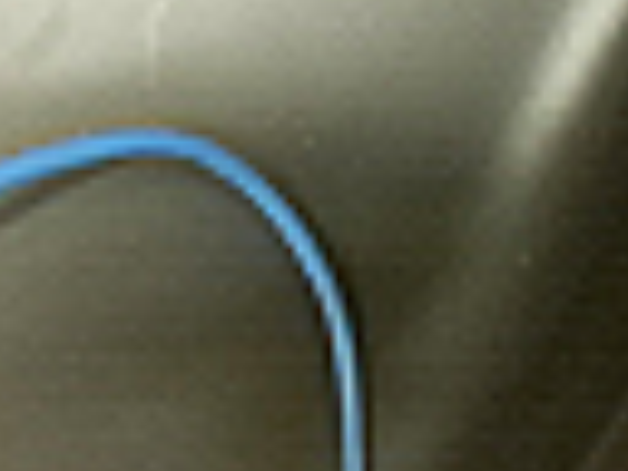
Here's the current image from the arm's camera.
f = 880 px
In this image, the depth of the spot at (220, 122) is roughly 0.167 meters.
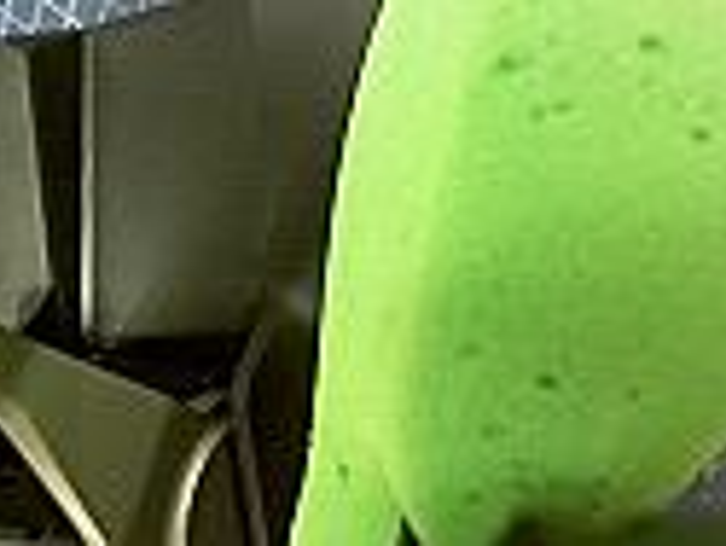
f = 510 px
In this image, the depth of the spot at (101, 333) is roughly 0.398 meters.
